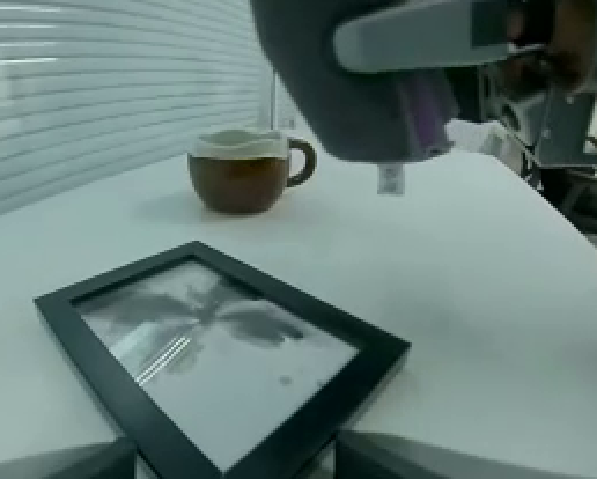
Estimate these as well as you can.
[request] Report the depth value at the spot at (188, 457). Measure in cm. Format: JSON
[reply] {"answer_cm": 9.0}
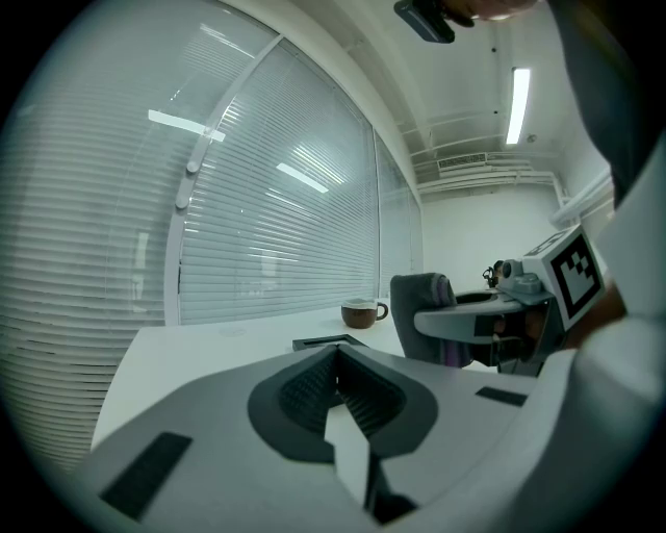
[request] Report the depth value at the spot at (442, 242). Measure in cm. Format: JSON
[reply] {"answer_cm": 252.3}
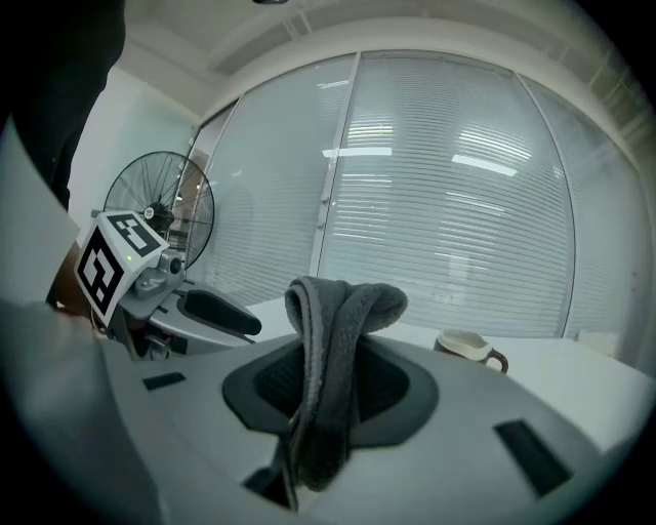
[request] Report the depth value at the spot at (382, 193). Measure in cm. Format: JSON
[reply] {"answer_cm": 47.6}
